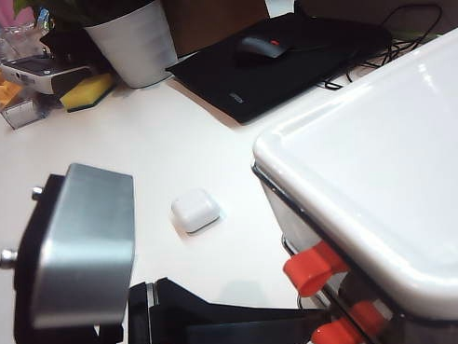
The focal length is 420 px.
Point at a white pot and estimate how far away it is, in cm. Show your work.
Location: (135, 42)
Opposite edges: (108, 60), (170, 35)
Size in the image = √((170 − 108)² + (60 − 35)²) = 67 px
True size ≈ 13.3 cm
Depth = focal length × true size / size in the image = 420 × 13.3 / 67 = 83.4 cm
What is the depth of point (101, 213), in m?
0.13
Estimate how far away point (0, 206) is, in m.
0.62
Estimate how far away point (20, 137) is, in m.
0.86
